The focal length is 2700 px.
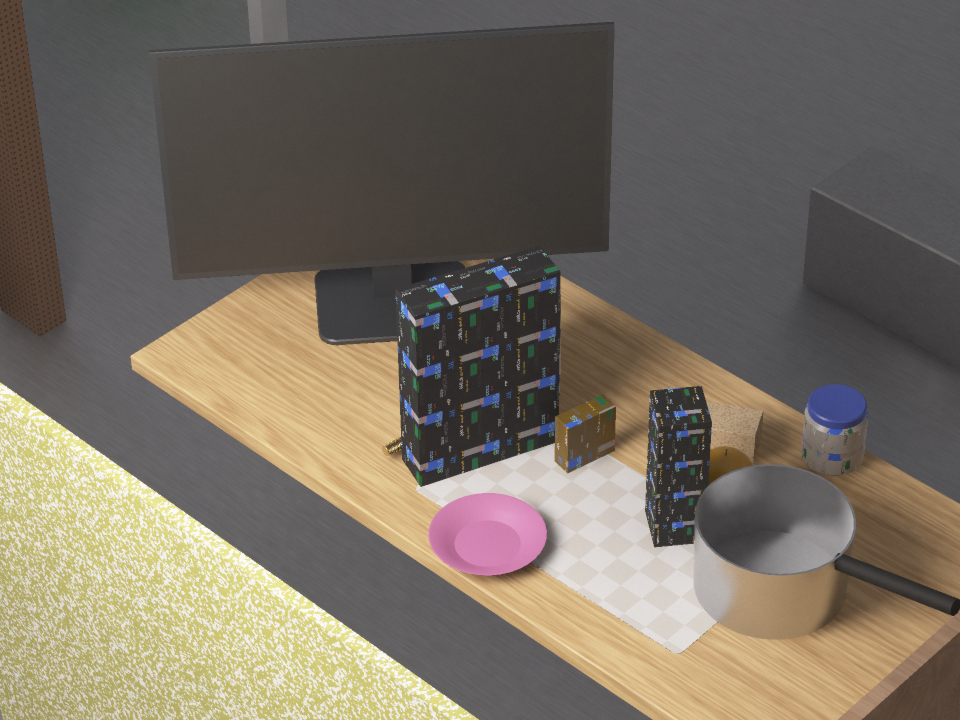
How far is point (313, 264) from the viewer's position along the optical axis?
12.489ft

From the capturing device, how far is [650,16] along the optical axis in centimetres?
603.4

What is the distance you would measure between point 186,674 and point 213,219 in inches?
26.10

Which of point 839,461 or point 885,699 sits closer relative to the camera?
point 885,699

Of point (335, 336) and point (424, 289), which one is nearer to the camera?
point (424, 289)

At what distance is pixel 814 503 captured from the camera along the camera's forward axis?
3.444m

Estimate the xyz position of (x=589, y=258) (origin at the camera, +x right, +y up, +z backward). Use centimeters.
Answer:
(21.8, 20.2, -536.9)

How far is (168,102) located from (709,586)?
38.25 inches

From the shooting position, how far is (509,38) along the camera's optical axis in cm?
359.3

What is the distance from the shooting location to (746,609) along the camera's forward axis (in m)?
3.334

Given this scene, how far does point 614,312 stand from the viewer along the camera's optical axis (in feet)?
12.643

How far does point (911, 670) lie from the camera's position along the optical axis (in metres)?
3.122

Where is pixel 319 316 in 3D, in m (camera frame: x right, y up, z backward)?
(-0.228, 0.062, -3.837)

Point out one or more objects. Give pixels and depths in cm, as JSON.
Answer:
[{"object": "box", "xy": [676, 462], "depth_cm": 339.2}, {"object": "pot", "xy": [783, 554], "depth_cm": 346.8}]

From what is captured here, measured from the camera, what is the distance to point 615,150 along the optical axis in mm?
5647

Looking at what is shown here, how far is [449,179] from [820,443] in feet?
2.080

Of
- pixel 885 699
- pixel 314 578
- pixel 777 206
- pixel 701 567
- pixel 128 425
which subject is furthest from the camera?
pixel 777 206

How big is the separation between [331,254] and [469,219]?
0.658 ft
